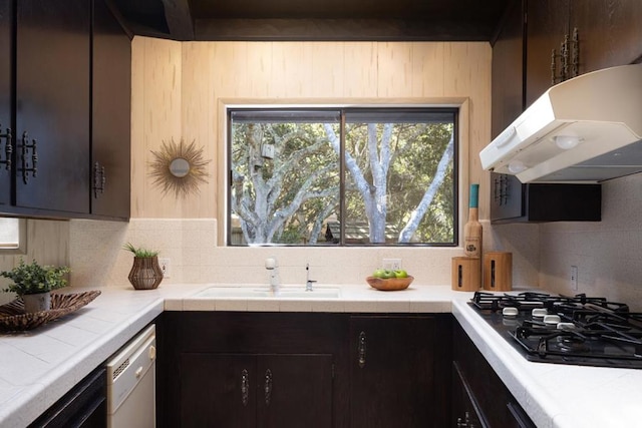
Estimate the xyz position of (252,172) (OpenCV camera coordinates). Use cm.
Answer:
(-43, -26, 274)

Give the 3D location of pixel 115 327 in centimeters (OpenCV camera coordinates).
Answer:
(-70, 39, 149)

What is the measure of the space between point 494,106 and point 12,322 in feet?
7.97

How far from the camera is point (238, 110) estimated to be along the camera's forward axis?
2.71 m

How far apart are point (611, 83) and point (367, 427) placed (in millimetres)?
1715

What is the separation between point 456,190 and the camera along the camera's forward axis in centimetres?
267

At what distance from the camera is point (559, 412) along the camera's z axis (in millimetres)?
790

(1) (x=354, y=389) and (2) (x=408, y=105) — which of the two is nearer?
(1) (x=354, y=389)

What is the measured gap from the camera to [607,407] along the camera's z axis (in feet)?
2.63

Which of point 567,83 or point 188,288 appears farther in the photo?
point 188,288

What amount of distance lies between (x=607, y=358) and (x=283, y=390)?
4.63 feet

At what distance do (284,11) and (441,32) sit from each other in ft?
3.07

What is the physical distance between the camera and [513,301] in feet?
5.91

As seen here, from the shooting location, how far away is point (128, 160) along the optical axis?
2.51m

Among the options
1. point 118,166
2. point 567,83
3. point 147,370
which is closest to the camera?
point 567,83

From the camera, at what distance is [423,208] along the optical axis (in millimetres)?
2703

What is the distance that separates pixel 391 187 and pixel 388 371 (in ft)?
3.74

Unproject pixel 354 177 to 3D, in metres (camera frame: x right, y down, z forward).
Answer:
(0.21, -0.23, 2.71)

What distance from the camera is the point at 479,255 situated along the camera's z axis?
2363 mm

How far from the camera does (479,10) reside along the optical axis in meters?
2.50

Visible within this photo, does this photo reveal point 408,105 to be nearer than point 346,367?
No

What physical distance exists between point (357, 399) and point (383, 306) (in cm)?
46

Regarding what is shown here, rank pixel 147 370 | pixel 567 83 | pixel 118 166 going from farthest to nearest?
pixel 118 166 > pixel 147 370 > pixel 567 83
